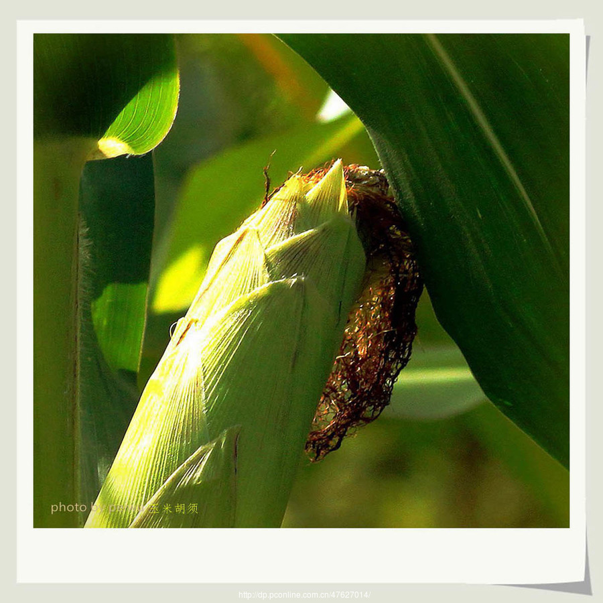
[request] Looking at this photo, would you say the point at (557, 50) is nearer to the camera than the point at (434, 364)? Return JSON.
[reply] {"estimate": true}
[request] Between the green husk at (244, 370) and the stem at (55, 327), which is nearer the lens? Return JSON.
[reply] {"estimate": "green husk"}
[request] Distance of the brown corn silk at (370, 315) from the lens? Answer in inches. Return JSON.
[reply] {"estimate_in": 15.6}
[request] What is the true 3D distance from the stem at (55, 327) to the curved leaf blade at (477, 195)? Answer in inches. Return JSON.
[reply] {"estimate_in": 7.2}
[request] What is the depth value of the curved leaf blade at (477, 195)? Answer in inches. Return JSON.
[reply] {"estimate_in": 14.7}
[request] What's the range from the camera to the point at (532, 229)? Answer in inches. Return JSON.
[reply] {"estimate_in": 14.9}
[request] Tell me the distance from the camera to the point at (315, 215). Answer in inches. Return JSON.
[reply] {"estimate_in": 13.7}
